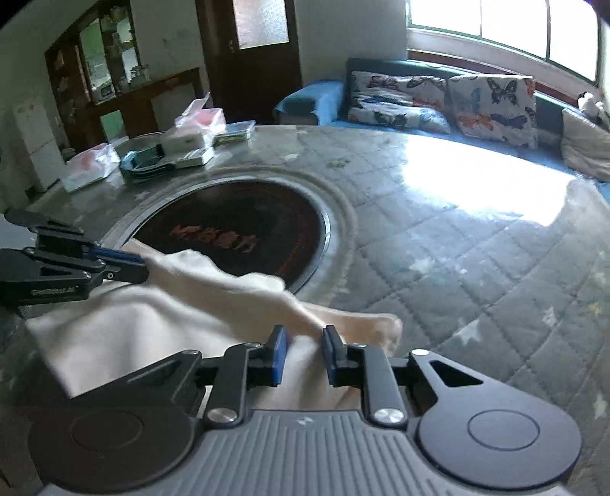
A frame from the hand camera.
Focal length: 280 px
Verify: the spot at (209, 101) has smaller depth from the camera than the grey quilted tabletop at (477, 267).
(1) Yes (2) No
2
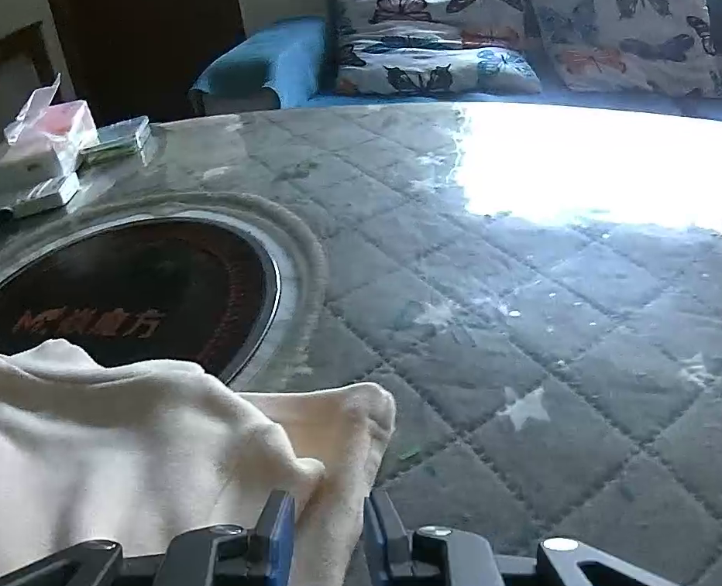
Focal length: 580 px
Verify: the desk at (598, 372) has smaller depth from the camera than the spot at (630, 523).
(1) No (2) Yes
1
